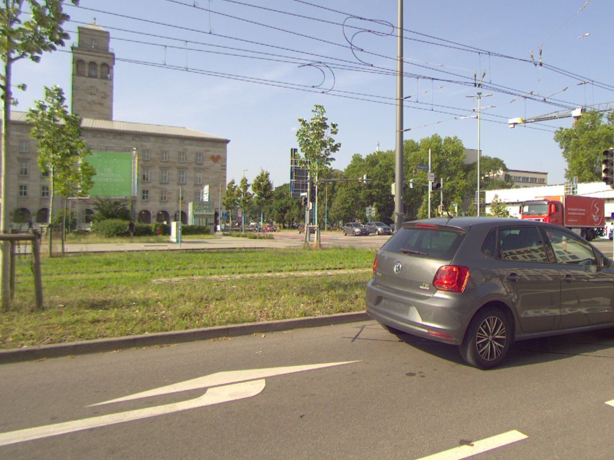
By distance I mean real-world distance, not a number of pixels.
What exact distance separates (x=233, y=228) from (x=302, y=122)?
1208 inches

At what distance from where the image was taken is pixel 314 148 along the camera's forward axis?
66.1ft

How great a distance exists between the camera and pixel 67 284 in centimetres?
861

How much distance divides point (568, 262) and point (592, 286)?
1.41 ft

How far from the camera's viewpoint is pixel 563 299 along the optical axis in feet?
16.1

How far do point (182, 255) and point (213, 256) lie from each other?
3.59ft

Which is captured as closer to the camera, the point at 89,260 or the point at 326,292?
the point at 326,292

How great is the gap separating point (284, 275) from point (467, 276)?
5.86 meters

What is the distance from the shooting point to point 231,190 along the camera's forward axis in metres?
56.9

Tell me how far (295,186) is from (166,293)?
1340 inches

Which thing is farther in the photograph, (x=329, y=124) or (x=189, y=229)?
(x=189, y=229)

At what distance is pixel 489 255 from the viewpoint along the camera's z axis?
4.59 meters

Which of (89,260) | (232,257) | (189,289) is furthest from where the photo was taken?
(232,257)

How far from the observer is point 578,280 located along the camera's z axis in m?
4.83

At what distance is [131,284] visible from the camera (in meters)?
8.51

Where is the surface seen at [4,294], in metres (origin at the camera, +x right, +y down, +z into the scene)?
(-3.88, 0.80, 6.49)

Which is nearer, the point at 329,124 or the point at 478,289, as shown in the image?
the point at 478,289

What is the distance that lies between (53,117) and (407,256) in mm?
15522

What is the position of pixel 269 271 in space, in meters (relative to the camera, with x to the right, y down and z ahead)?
(-0.79, 0.87, 10.38)

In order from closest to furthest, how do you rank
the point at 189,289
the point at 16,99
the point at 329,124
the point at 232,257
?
the point at 16,99, the point at 189,289, the point at 232,257, the point at 329,124

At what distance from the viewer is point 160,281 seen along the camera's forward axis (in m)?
8.85

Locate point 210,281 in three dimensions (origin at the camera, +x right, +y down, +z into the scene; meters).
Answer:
(-1.75, 0.91, 8.81)

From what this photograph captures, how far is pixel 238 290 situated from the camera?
776cm
